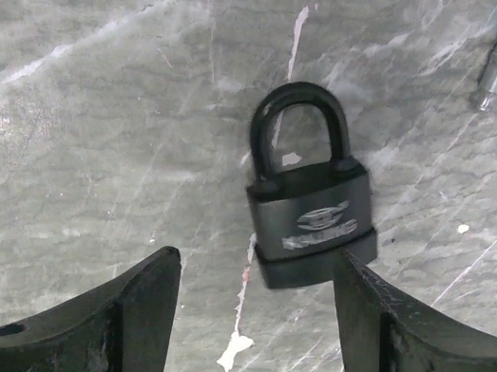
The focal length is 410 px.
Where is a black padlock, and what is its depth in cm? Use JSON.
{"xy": [312, 199], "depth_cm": 16.8}
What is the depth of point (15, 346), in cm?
6.0
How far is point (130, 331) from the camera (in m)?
0.097
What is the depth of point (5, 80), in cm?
14.7
